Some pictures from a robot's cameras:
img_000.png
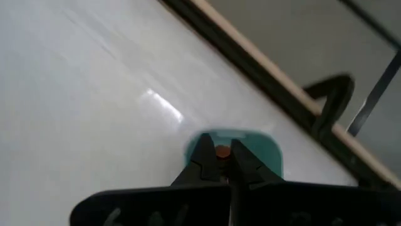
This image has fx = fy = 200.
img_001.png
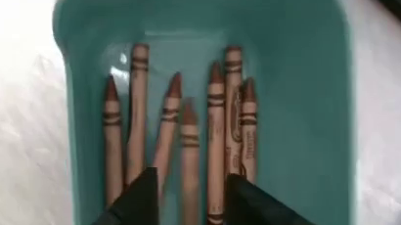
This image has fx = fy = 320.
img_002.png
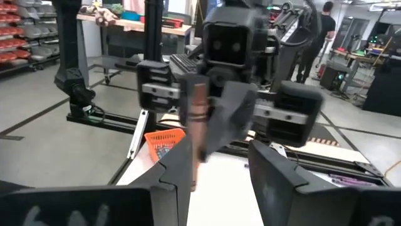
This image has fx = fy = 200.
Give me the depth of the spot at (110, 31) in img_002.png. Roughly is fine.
279cm
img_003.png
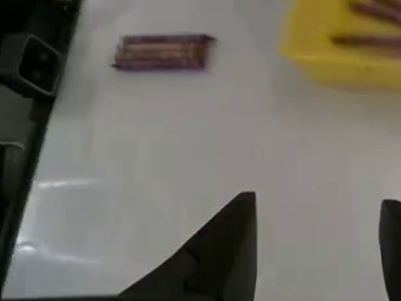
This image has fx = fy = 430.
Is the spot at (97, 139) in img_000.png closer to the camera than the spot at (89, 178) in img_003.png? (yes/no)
yes
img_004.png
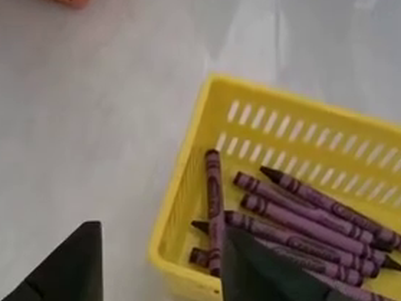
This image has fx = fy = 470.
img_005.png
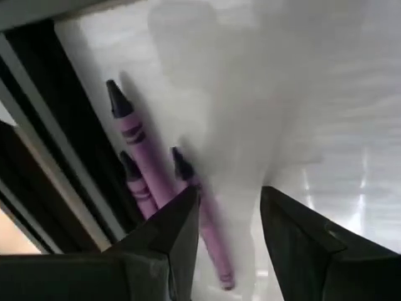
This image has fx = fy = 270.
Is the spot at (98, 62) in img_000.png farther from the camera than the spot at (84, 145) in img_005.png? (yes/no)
yes
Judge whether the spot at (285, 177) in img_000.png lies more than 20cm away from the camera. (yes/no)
yes
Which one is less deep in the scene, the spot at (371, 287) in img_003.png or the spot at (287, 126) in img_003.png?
the spot at (371, 287) in img_003.png
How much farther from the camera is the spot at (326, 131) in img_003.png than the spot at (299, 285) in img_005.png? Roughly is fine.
25cm
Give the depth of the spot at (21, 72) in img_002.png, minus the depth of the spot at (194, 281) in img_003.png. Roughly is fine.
300cm
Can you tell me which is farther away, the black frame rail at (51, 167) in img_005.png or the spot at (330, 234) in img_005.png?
the black frame rail at (51, 167) in img_005.png
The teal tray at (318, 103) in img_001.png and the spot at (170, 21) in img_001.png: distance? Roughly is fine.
7cm
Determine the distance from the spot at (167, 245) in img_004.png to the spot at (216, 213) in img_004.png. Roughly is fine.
4cm
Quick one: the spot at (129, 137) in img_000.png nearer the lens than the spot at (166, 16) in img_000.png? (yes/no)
yes
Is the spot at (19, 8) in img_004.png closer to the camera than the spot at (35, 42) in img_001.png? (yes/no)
no
